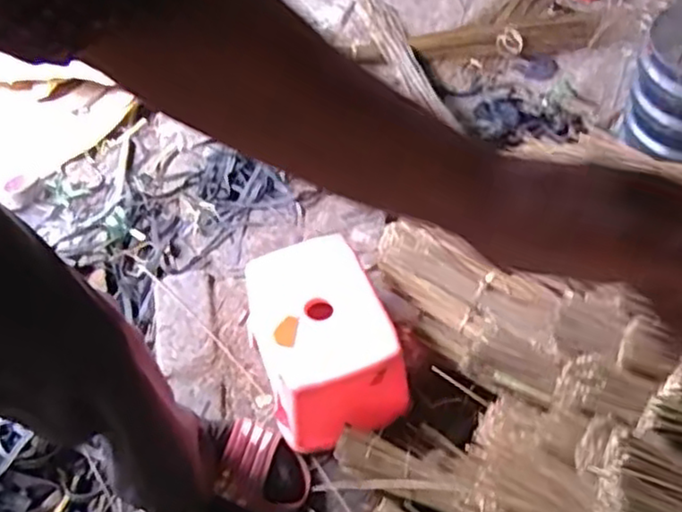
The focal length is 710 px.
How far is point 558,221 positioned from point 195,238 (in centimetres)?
111.0

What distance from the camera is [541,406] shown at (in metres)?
0.834

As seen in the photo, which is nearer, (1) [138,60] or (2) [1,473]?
(1) [138,60]

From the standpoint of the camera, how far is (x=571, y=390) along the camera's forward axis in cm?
79.1

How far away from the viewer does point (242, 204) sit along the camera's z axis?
54.46 inches

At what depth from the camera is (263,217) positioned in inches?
53.87

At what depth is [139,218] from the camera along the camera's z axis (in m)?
1.401

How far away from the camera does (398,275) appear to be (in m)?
1.126

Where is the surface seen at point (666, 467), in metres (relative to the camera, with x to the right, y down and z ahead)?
(0.293, 0.190, 0.636)

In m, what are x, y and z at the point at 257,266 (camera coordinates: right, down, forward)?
(-0.133, 0.016, 1.124)

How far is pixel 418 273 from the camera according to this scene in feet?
3.636

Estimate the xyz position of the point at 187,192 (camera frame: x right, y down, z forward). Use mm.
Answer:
(-307, -126, 1414)

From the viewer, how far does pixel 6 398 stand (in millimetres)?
689

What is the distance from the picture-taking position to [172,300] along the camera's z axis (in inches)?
48.47

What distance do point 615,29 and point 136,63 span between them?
4.666 ft

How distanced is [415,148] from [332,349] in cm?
68.2

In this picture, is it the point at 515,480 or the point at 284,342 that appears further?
the point at 284,342

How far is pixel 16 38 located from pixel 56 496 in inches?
37.20

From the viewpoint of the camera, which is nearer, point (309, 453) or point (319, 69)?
point (319, 69)

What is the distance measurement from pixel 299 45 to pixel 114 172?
127.8cm

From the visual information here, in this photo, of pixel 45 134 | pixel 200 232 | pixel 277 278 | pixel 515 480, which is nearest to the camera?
pixel 515 480

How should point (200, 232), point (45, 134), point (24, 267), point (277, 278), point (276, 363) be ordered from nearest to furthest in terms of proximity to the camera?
point (24, 267)
point (276, 363)
point (277, 278)
point (200, 232)
point (45, 134)

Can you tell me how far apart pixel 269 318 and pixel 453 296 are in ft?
0.924
